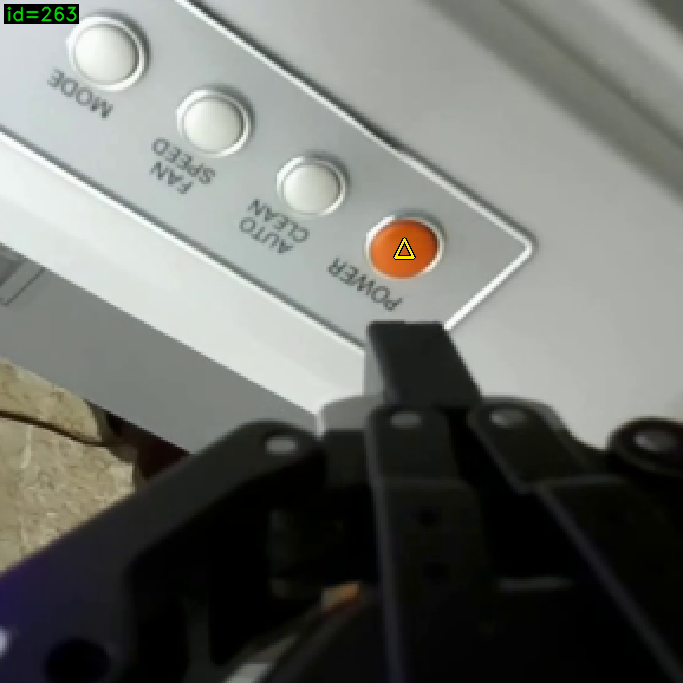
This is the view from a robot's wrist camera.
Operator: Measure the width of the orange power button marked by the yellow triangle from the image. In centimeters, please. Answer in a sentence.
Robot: The orange power button marked by the yellow triangle is roughly 1.8 centimeters across.
